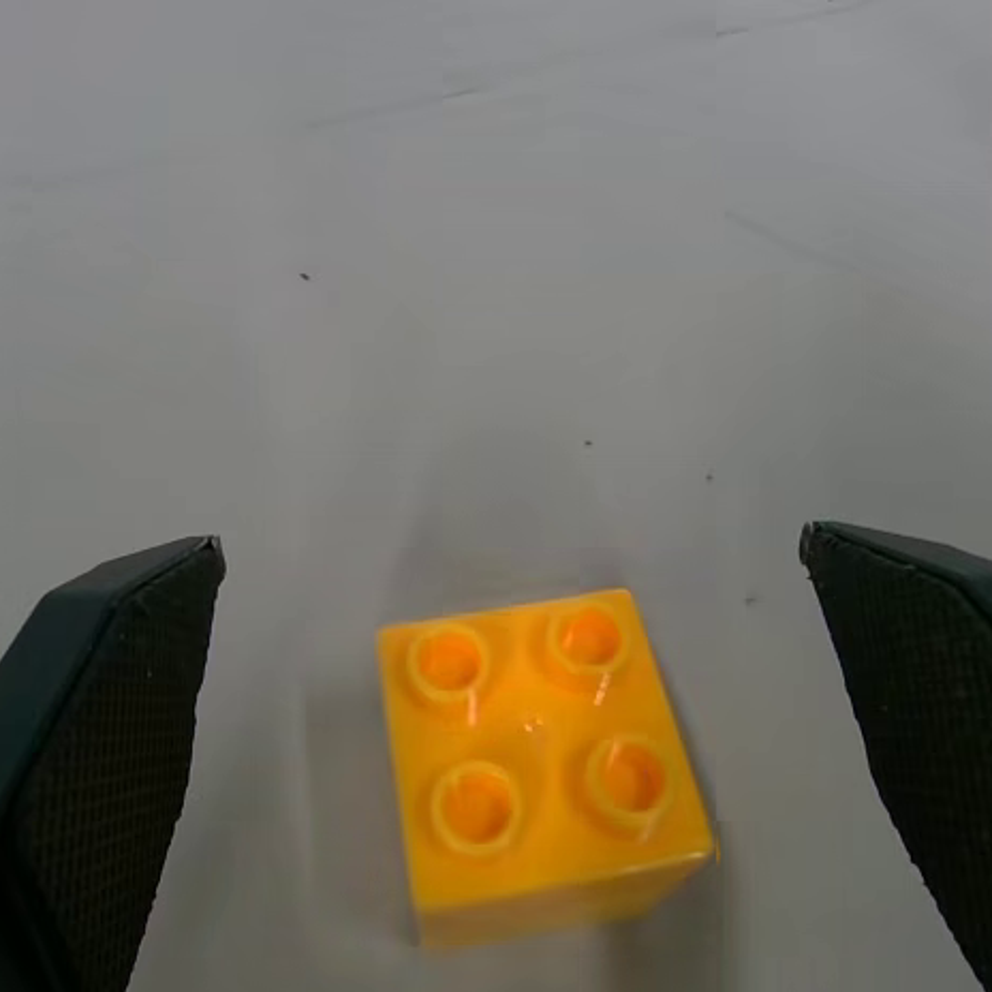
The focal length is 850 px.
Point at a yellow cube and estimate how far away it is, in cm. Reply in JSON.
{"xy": [544, 757], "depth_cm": 11.0}
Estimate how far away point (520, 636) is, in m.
0.119
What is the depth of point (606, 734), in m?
0.112
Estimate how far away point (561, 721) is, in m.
0.113
